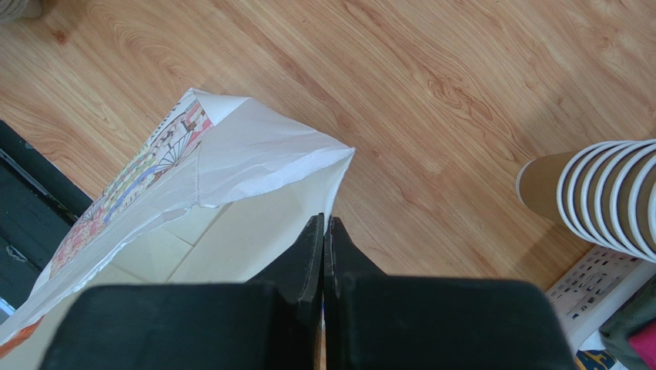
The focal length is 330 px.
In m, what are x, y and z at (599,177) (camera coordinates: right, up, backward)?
(0.206, 0.004, -0.246)

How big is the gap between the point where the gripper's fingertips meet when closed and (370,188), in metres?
0.232

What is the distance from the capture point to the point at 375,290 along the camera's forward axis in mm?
33

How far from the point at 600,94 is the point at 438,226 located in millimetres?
229

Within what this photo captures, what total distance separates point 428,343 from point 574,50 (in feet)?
1.486

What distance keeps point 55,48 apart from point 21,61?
0.041 meters

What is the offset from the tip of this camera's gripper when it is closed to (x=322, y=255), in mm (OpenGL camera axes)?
(0, -4, 52)

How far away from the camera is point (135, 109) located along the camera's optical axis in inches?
14.61

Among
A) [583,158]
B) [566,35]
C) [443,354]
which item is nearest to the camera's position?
[443,354]

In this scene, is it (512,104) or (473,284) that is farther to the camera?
(512,104)

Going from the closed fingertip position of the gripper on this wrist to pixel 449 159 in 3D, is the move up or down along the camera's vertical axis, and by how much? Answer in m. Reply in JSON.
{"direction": "up", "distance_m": 0.043}

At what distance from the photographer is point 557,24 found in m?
0.358

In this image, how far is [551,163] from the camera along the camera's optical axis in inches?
12.46

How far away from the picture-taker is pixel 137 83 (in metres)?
0.369

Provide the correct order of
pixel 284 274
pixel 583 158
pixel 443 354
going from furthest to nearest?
pixel 583 158, pixel 284 274, pixel 443 354

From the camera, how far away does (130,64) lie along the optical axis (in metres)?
0.367

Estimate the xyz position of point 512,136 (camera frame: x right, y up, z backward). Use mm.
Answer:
(211, 51, -369)

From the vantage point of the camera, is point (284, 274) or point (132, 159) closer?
point (284, 274)

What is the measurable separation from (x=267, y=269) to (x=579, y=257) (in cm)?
43.0

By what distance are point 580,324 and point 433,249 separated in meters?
0.144

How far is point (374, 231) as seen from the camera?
379mm

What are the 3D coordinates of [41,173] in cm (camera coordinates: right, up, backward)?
(-32.9, 1.0, -38.3)

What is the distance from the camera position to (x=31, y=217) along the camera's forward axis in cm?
37.9

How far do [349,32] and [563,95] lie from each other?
246mm

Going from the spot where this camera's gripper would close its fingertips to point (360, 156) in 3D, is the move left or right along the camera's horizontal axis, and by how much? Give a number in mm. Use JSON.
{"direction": "right", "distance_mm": 42}

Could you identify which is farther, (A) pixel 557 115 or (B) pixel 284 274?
(A) pixel 557 115

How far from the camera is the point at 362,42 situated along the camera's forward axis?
36.3cm
